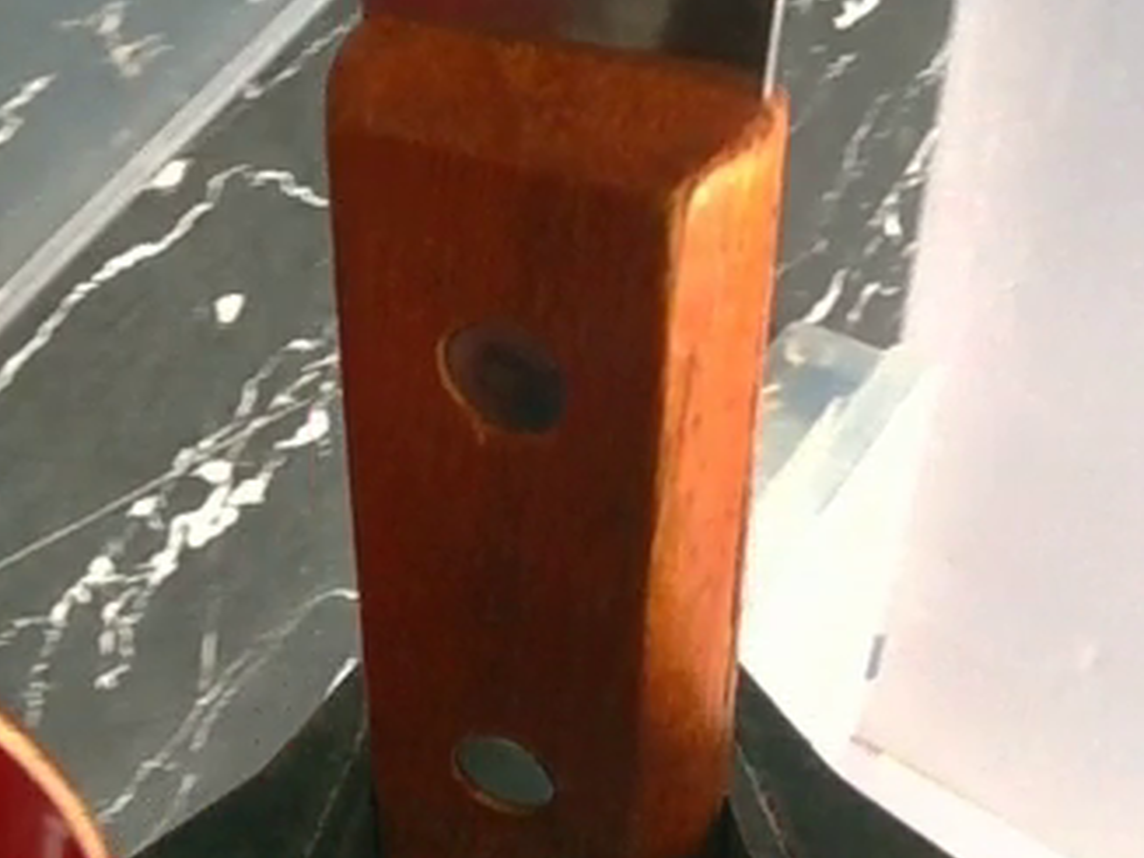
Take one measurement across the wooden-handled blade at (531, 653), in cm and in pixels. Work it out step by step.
True size ~ 2.4 cm
Edges: (364, 638), (733, 672)
Size in the image = sqrt((733 - 364)**2 + (672 - 638)**2) = 371 px
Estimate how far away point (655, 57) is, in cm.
8.0
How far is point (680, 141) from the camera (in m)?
0.077
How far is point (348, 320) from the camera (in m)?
0.087
